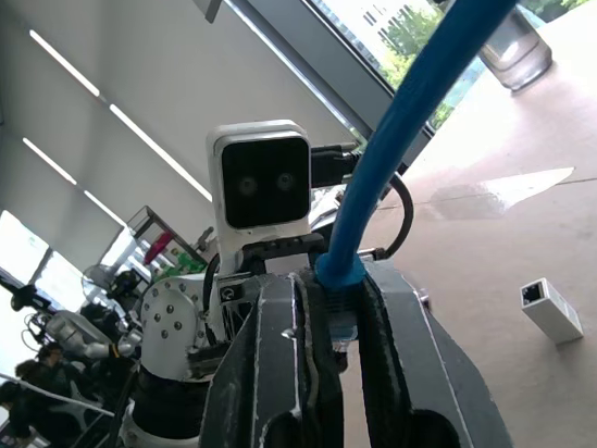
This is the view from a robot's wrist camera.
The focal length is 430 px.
The range from the camera to the point at (542,376) is 246 mm.
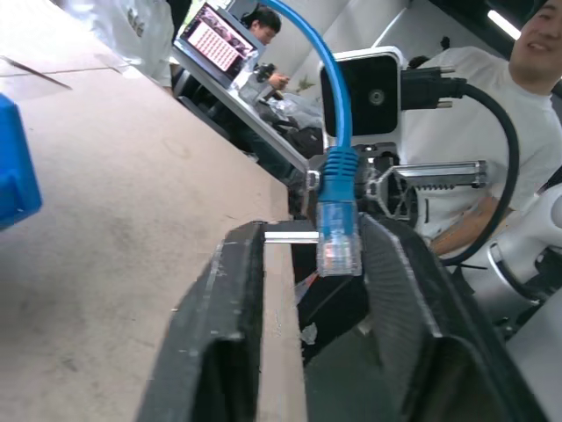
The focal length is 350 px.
The range from the camera to the point at (231,79) is 1256 mm.
